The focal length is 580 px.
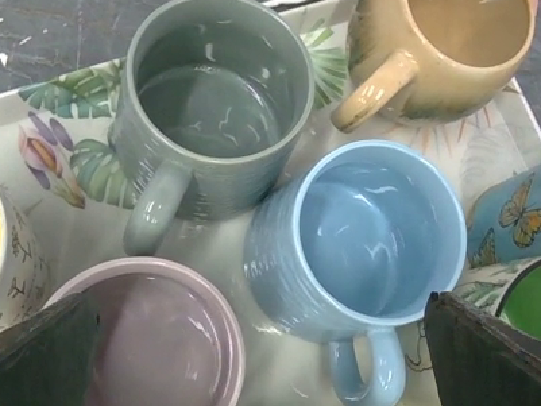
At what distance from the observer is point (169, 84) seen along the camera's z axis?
1.160 ft

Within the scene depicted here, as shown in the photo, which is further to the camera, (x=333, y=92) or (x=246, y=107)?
(x=333, y=92)

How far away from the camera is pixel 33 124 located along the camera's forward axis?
0.339m

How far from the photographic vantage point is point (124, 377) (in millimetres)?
311

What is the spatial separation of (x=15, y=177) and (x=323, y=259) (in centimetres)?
18.6

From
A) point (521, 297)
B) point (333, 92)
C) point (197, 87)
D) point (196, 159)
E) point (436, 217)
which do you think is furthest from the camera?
point (333, 92)

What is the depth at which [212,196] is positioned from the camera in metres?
0.305

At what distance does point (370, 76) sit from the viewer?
0.345m

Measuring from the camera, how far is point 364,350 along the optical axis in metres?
0.305

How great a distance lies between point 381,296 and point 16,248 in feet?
0.704

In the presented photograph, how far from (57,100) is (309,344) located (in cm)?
20.6

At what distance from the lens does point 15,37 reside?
0.354 metres

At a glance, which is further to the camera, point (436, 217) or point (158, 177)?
point (436, 217)

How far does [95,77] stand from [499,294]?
0.251 meters

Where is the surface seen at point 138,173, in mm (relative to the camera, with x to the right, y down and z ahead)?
(-72, -16, 318)

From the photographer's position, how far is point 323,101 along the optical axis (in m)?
0.387

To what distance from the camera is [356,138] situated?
38.7 centimetres

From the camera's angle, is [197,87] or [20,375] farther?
[197,87]

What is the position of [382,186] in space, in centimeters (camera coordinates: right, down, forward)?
(6.4, -0.9, 33.3)

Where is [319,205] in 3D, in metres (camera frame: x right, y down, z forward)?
(0.030, 0.002, 0.361)

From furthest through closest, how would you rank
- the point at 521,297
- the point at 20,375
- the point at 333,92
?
1. the point at 333,92
2. the point at 521,297
3. the point at 20,375

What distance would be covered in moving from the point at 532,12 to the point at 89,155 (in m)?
0.265

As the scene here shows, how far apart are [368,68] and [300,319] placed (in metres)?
0.149
